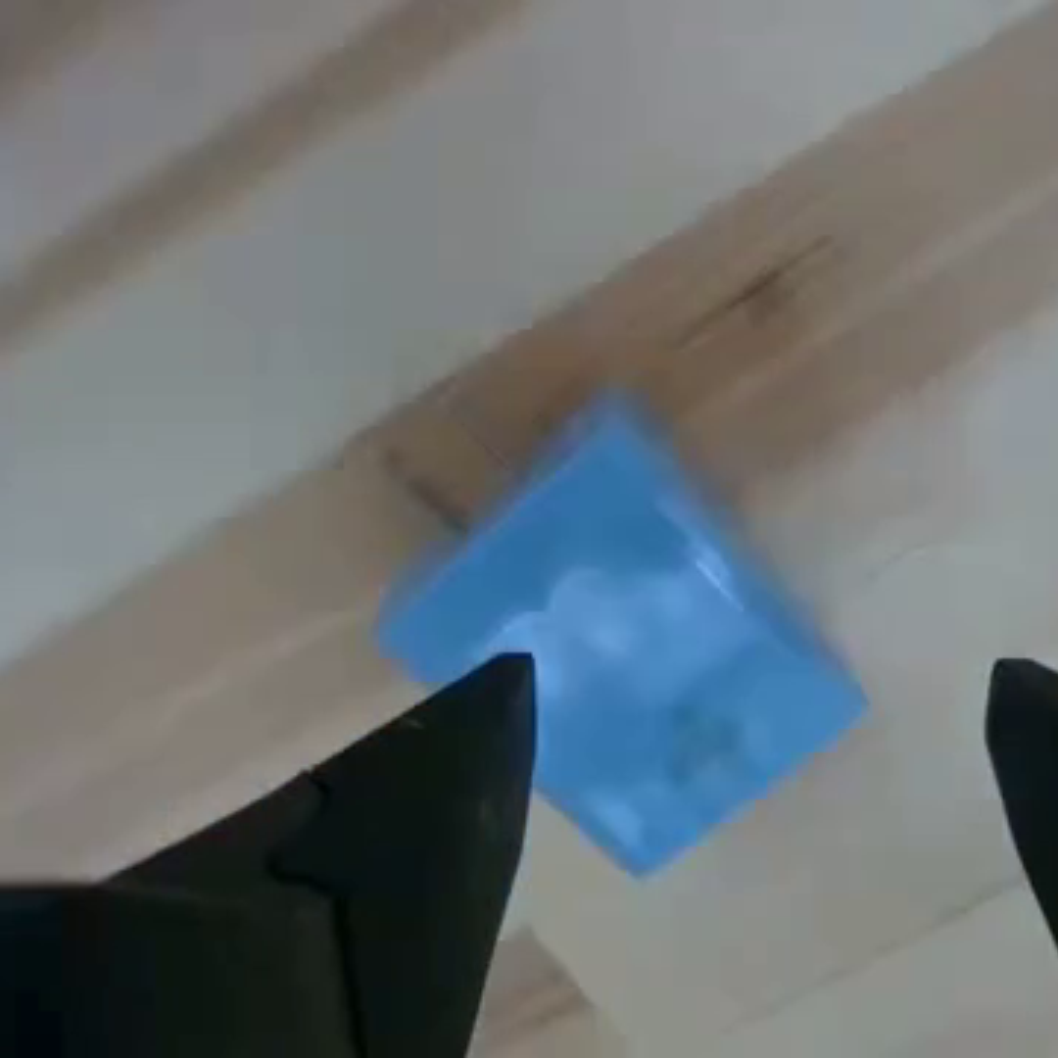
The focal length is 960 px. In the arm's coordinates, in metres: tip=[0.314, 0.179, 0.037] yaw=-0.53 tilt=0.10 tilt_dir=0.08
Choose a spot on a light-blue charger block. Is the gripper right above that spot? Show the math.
Light-blue charger block: at (695, 689)
Spot straight below the gripper: (738, 625)
Offset right in the image ≈ -0.005 m
Offset up in the image ≈ -0.009 m
Image right, in the arm's axes = (cos(yaw), sin(yaw)) = (cos(-0.53), sin(-0.53)) = (0.863, -0.506)
Image up, in the arm's axes = (-sin(yaw), cos(yaw)) = (0.506, 0.863)
Move = offset right × image right + offset up × image up = -0.005 × (0.863, -0.506) + (-0.009) × (0.506, 0.863) = (-0.009, -0.005) m
Goal = tip + move = (0.314, 0.179) + (-0.009, -0.005) = (0.305, 0.174) m
Distance to move = √((-0.009)² + (-0.005)²) = 0.010 m
Lined up (within 0.02 m)? 0.010 < 0.02, so yes
